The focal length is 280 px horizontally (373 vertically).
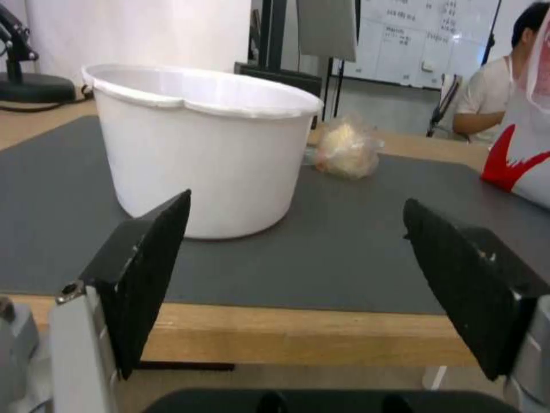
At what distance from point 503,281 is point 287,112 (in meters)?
0.160

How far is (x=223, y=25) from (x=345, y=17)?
111.9 cm

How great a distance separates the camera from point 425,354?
0.210 m

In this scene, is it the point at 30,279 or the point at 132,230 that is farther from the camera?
the point at 30,279

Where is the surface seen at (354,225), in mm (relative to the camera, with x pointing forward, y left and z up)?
(309, -89, -15)

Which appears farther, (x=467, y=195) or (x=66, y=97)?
(x=66, y=97)

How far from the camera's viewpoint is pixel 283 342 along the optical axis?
19.4 cm

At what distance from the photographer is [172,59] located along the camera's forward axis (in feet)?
2.468

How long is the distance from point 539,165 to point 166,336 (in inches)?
21.83

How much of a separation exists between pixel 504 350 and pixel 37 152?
445 millimetres

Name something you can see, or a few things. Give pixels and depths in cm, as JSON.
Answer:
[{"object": "bowl", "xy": [201, 144], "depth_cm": 19.9}]

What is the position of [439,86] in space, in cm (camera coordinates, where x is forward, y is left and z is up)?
(288.8, -172.7, 94.9)

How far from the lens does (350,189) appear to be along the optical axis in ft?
1.284

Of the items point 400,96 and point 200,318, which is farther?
point 400,96

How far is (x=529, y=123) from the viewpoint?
436 millimetres

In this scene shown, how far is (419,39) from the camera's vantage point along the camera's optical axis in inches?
107.44

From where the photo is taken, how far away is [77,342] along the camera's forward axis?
0.063m

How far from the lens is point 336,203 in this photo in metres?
0.346
